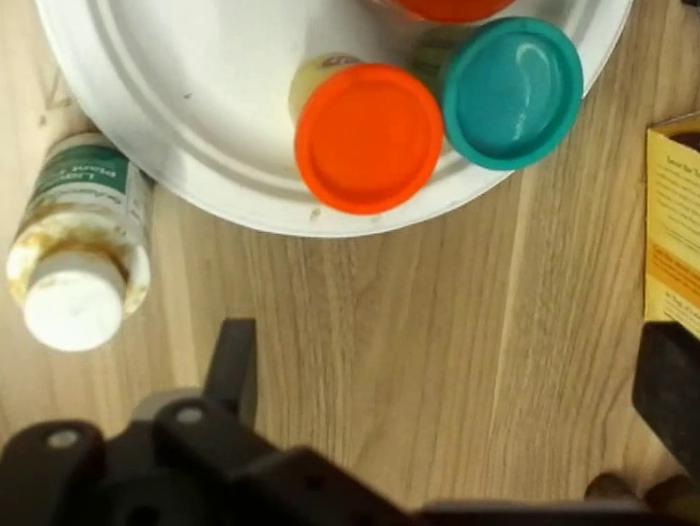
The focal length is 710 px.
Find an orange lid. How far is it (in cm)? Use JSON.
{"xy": [367, 140], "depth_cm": 23.4}
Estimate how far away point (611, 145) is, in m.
0.32
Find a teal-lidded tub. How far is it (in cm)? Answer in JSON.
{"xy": [514, 94], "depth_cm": 23.9}
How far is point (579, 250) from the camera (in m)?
0.34
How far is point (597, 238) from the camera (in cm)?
34.4
